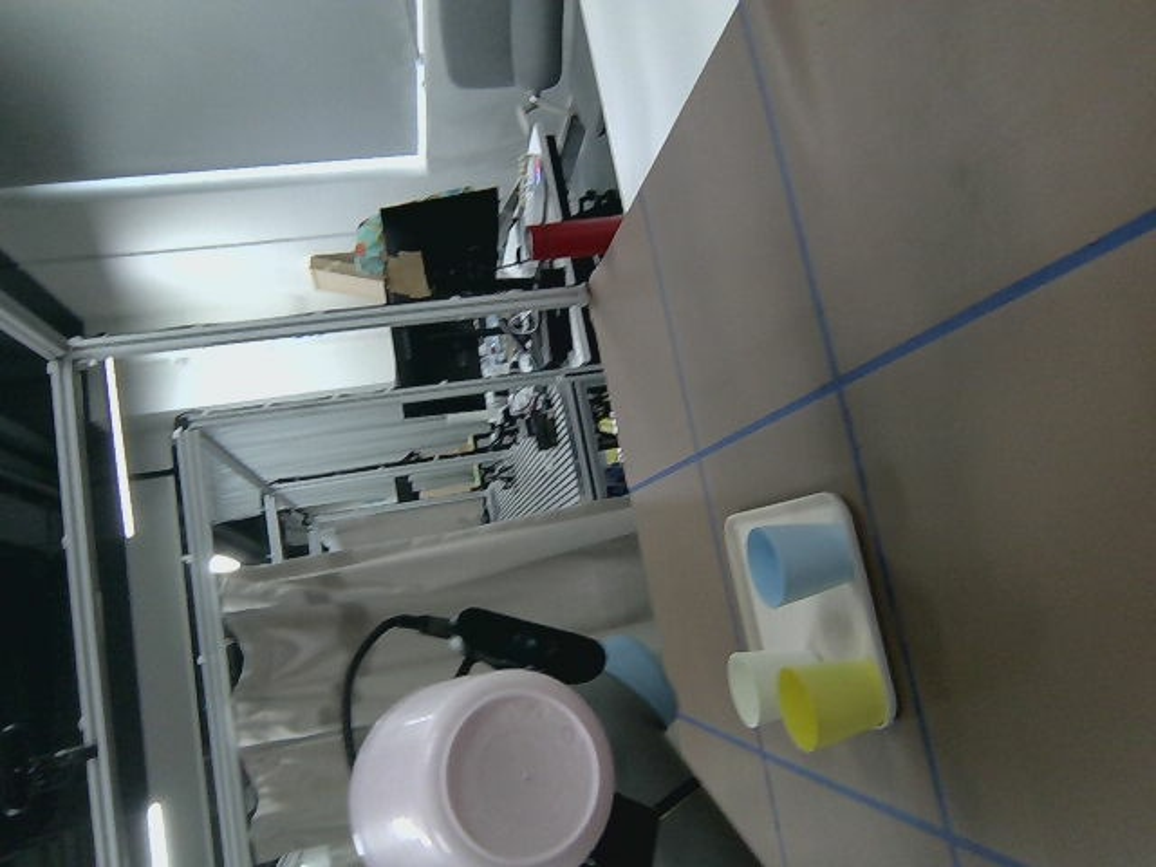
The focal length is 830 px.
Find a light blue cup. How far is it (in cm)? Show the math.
Position in the image: (797, 560)
Edge pixels: (749, 573), (845, 541)
Apparent size = √((845 − 749)² + (573 − 541)²) = 101 px
True size ≈ 9.6 cm
Distance from the camera = focal length × true size / apparent size = 830 × 9.6 / 101 = 78.9 cm
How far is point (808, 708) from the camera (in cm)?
75.8
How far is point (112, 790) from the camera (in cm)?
128.5
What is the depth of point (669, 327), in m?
1.186
